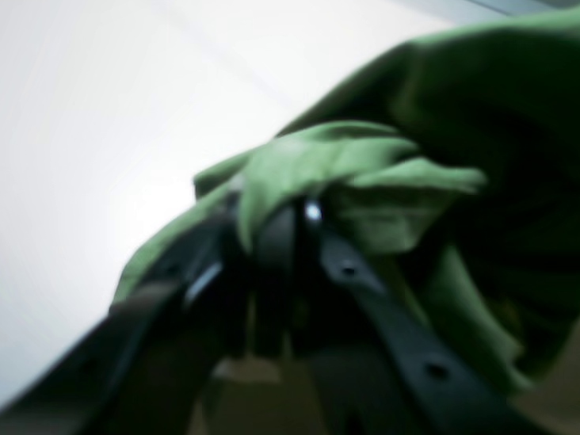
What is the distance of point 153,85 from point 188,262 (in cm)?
27.2

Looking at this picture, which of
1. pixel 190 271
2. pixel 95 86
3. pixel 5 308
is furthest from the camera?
pixel 95 86

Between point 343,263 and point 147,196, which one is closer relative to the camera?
point 343,263

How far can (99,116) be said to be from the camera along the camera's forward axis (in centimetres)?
29.1

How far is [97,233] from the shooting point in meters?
0.248

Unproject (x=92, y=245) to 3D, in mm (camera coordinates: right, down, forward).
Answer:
(-116, 16, 244)

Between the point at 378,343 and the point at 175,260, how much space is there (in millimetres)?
43

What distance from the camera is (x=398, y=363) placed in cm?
6.3

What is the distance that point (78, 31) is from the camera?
327 millimetres

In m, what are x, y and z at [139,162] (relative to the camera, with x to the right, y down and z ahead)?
(-0.100, -0.036, 0.282)

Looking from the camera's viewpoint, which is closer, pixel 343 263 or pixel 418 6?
pixel 343 263

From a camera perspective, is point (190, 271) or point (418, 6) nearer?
point (190, 271)

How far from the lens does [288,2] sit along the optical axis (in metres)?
0.430

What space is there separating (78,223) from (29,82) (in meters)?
0.119

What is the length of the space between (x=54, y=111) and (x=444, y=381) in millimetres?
301

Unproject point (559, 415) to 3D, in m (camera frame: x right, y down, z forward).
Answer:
(0.172, 0.127, 0.282)

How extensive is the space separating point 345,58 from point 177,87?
166 millimetres

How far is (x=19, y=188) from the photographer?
0.247 meters

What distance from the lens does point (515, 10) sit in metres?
0.581

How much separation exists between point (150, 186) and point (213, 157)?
5.0 cm

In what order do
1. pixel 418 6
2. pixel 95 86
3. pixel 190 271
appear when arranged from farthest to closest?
pixel 418 6, pixel 95 86, pixel 190 271

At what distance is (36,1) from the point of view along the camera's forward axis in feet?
1.082

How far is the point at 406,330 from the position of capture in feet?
0.231
